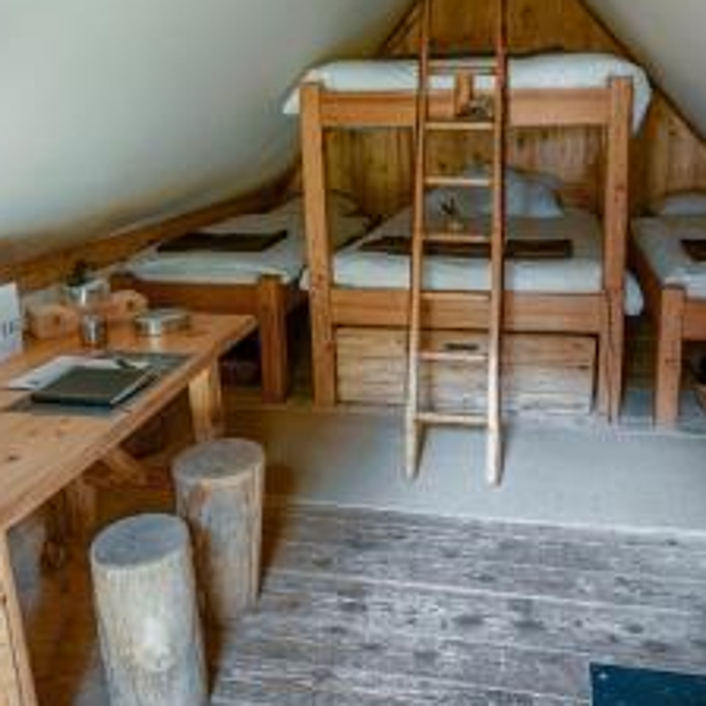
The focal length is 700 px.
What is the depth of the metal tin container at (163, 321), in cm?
227.6
